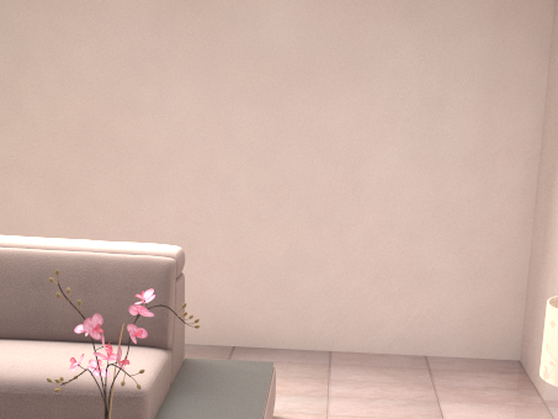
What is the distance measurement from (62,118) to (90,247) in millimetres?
1499

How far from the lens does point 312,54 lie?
5.70 metres

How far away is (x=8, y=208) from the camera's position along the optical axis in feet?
19.3

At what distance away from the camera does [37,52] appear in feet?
18.9

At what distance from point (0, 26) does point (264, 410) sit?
2.62m

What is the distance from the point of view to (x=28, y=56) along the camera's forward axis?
5.78 meters

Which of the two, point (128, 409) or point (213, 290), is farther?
point (213, 290)

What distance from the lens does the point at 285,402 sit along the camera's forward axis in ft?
16.1

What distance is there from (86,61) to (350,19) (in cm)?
127

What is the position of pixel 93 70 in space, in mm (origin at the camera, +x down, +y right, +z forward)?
(-628, -869, 5768)

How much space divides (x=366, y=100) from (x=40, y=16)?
1.57 m

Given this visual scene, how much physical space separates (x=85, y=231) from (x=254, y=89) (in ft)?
3.61

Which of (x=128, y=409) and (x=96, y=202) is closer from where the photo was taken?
(x=128, y=409)

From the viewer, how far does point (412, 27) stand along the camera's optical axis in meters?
5.66

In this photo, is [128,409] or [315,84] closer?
[128,409]

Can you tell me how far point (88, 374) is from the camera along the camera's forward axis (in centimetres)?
379

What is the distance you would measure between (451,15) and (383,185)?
34.1 inches

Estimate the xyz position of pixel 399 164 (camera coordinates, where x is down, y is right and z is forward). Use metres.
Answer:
(-0.22, 0.61, 5.73)

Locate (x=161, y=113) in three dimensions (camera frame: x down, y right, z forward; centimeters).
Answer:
(-44, -55, 577)

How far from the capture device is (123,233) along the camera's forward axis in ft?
19.2

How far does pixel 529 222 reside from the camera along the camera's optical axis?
5.73 meters
